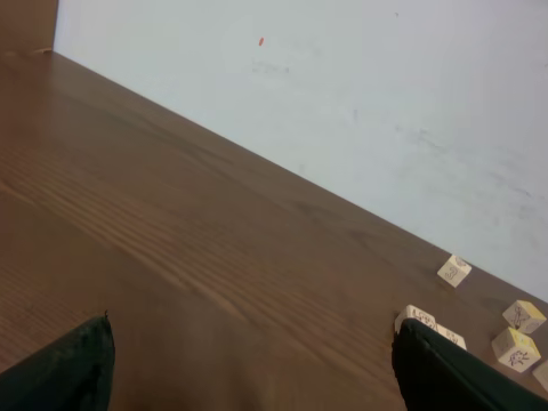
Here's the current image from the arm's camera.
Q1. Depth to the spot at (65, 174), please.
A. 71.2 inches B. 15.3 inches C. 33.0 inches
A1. B

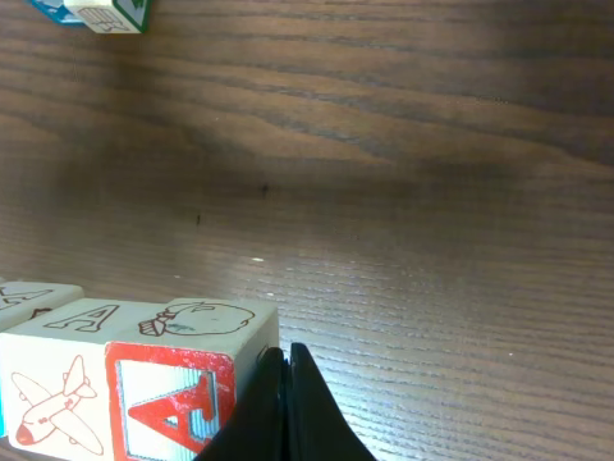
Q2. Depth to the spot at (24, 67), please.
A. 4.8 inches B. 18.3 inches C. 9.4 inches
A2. C

